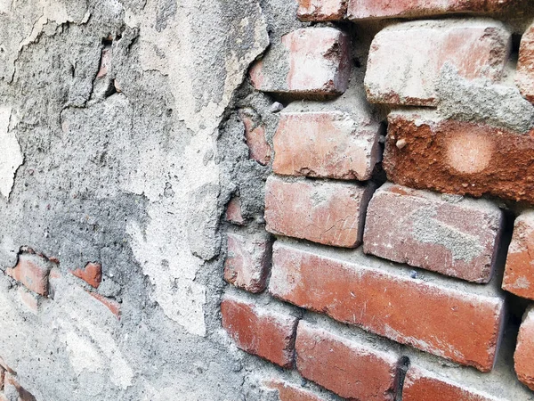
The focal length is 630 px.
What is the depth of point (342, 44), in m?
0.578
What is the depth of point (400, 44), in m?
0.534
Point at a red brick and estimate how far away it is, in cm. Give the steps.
Position in the image: (392, 304)
Edge pixels: (272, 265), (497, 338)
Apparent size = √((497 − 272)² + (338 − 265)²) = 237 px
Real size ≈ 21.5 cm
Depth = focal length × real size ÷ apparent size = 630 × 21.5 ÷ 237 = 57.2 cm
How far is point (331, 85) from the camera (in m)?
0.584
